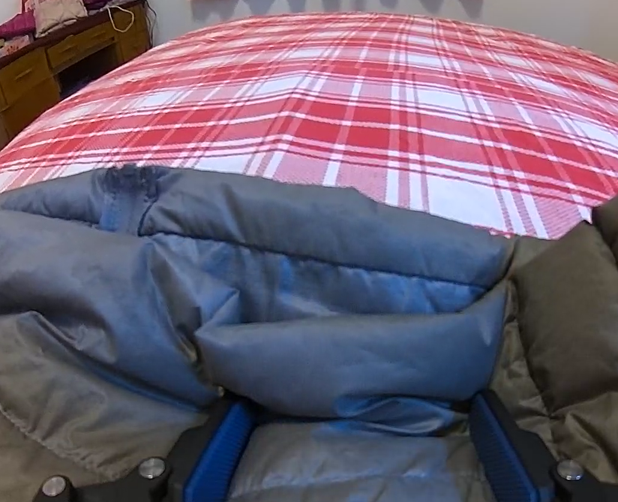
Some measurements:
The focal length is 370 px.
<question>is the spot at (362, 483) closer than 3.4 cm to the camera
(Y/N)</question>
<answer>N.</answer>
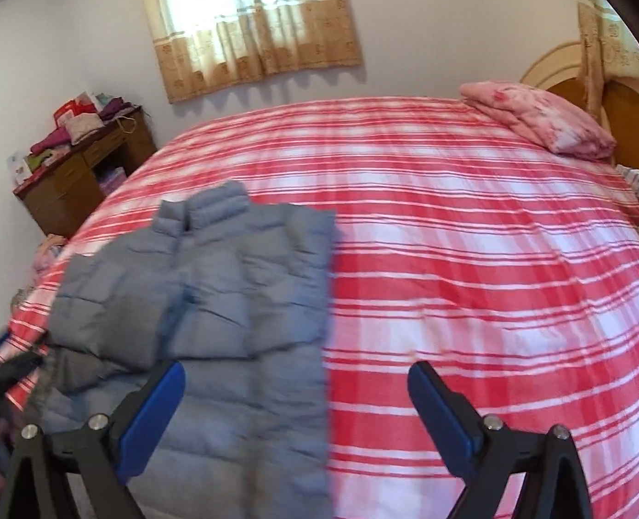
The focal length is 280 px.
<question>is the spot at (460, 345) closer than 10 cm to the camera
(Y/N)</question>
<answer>N.</answer>
